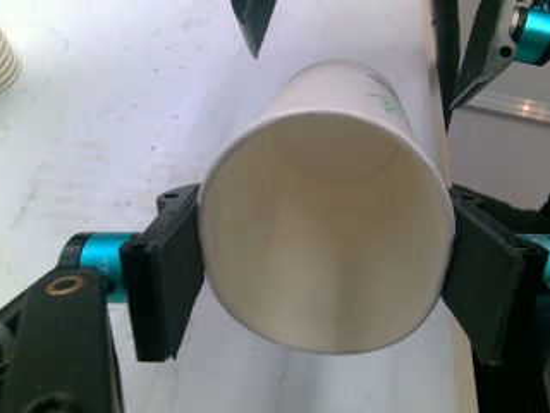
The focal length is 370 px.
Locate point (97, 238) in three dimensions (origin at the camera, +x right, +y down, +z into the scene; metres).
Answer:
(-0.041, 0.007, 0.087)

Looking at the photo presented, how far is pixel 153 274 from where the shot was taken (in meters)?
0.072

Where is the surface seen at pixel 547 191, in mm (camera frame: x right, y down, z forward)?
(756, -41, 1012)

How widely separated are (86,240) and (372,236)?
0.271 feet

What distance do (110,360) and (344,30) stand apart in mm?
350

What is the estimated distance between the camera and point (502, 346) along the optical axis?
0.071 metres

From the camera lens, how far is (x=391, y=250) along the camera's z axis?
0.106m

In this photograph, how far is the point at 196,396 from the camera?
18.2 cm

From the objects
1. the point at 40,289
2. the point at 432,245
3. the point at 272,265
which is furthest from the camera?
the point at 272,265

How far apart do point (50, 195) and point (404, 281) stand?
0.748 ft

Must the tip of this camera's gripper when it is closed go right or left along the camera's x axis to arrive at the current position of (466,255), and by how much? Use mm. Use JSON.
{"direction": "right", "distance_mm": 31}

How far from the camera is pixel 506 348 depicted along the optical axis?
71 millimetres

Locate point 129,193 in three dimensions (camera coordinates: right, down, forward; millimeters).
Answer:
(-93, -8, 240)

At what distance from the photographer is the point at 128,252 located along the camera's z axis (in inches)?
2.83

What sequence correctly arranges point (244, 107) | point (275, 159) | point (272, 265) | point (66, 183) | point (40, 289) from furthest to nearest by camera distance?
1. point (244, 107)
2. point (66, 183)
3. point (275, 159)
4. point (272, 265)
5. point (40, 289)

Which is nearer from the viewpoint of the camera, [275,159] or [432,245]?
[432,245]

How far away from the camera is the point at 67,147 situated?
0.848ft

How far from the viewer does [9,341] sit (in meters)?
0.066

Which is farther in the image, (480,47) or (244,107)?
(244,107)

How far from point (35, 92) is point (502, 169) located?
1.134 metres

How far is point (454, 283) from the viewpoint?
0.280ft

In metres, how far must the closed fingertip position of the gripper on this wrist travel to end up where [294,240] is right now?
0.014

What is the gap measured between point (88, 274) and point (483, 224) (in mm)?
82

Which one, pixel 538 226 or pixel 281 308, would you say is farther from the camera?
pixel 538 226

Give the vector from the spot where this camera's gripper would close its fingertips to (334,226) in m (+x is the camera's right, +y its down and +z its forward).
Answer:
(0.010, 0.000, 0.021)

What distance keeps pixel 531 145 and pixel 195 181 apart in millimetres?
1196

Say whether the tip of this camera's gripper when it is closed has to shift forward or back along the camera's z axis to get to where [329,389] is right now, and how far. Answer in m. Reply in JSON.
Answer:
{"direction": "forward", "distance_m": 0.072}
